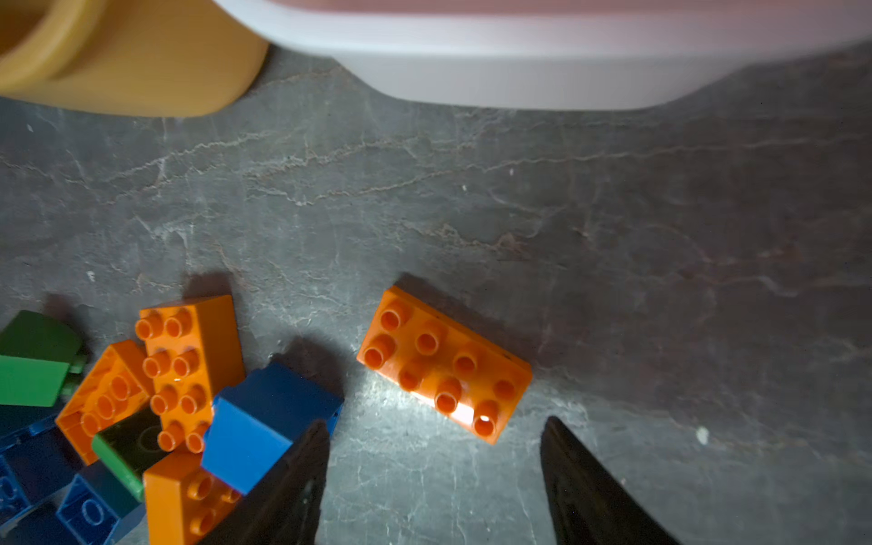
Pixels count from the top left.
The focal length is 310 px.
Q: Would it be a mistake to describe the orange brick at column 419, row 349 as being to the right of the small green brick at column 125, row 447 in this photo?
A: no
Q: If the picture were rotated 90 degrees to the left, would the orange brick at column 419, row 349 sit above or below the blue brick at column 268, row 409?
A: above
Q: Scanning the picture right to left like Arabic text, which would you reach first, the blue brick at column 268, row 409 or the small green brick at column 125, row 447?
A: the blue brick
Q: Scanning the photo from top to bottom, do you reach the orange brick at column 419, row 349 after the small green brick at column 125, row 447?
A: no
